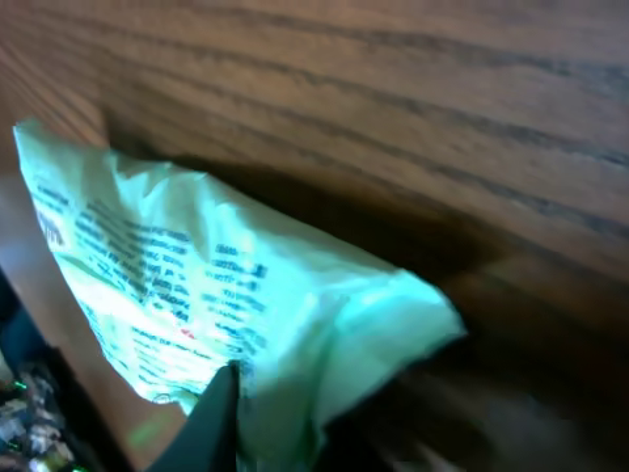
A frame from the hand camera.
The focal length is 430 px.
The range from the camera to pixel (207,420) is 0.067 m.
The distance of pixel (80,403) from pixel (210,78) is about 0.435 m.
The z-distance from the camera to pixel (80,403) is 0.408 m.
